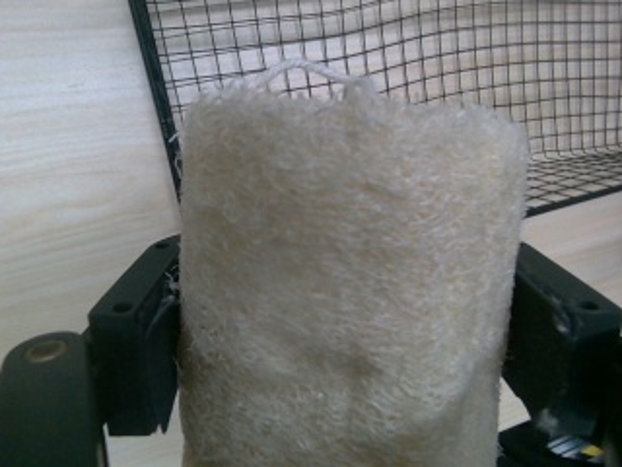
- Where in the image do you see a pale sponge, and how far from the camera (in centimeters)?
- (348, 292), 6.4 centimeters
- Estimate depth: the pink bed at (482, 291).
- not in this picture
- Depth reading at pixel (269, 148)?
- 6.1 centimeters
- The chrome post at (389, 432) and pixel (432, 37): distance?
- can't see any chrome post
